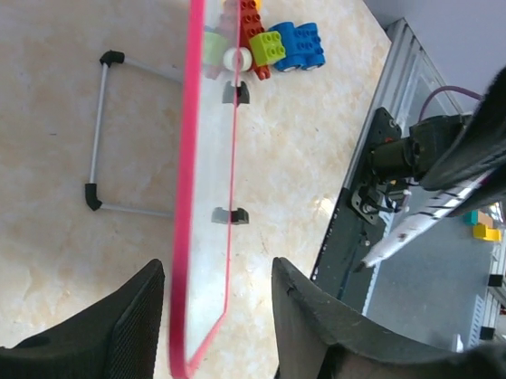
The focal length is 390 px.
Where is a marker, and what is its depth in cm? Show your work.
Position in the image: (418, 222)
Endpoints: (358, 268), (482, 173)
Apparent span = sqrt((482 - 358)^2 + (268 - 173)^2) = 156 px
Actual span ≈ 7.2 cm
Distance = focal length * actual span / apparent span = 390 * 7.2 / 156 = 18.0 cm
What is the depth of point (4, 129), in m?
0.33
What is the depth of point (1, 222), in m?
0.32
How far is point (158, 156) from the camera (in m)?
0.41
